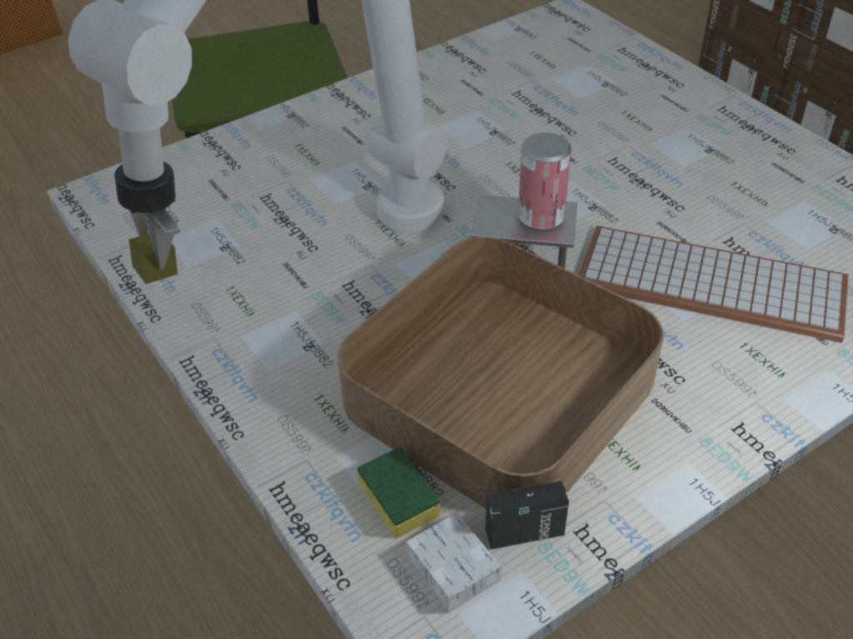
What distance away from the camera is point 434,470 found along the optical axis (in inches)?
45.43

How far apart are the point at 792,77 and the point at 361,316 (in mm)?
2085

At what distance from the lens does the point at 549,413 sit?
122.2cm

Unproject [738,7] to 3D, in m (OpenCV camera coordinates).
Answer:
(0.948, -0.948, 2.978)

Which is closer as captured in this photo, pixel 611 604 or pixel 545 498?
pixel 545 498

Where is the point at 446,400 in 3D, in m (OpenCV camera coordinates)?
(0.026, 0.103, 1.240)

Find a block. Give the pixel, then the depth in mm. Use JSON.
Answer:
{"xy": [149, 261], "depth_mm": 1076}

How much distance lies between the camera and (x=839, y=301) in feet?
4.361

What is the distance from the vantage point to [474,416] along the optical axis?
122.1 centimetres

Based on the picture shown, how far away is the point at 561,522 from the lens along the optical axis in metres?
1.078

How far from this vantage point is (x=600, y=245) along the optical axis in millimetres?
1424

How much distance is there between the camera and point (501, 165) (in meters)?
1.597

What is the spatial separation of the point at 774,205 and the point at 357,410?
0.751 metres

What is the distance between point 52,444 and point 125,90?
60.68 inches

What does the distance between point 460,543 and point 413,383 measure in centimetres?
26.2

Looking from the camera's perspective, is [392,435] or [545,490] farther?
[392,435]

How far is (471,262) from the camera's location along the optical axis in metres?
1.365

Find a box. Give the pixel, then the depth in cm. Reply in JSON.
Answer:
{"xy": [526, 514], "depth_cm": 105.3}

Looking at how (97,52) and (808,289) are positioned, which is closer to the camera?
(97,52)
